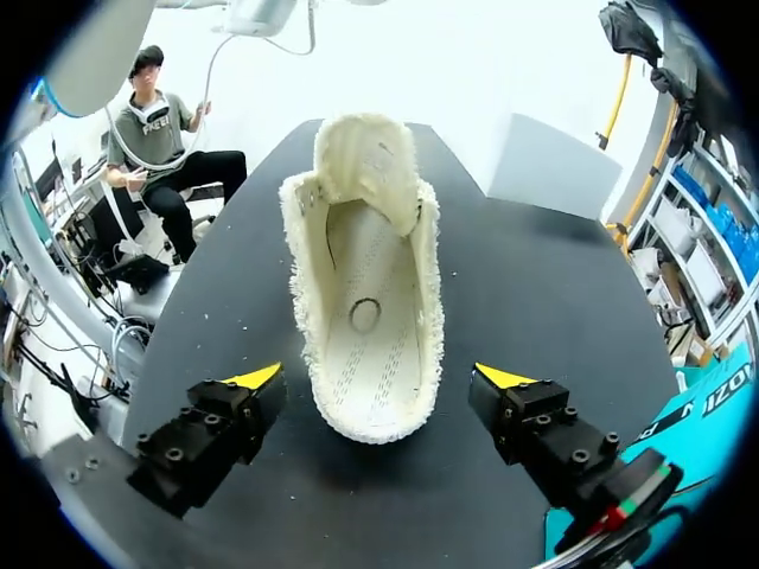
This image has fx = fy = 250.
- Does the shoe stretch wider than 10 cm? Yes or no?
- no
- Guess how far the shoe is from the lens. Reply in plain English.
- From the viewpoint of this photo, the shoe is 19.9 cm away.
